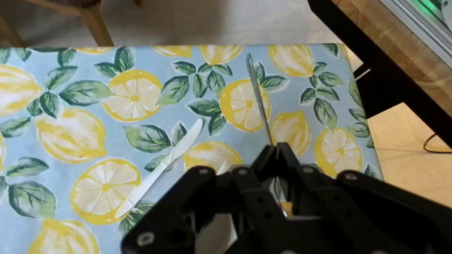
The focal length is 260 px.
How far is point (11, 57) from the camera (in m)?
0.333
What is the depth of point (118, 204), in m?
0.305
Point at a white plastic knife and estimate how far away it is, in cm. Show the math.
Location: (185, 143)
Endpoints: (117, 217), (202, 124)
Apparent size = √((202 − 117)² + (217 − 124)²) = 126 px
Physical size ≈ 15.2 cm
Depth = focal length × physical size / apparent size = 260 × 15.2 / 126 = 31.4 cm
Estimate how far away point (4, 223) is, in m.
0.282
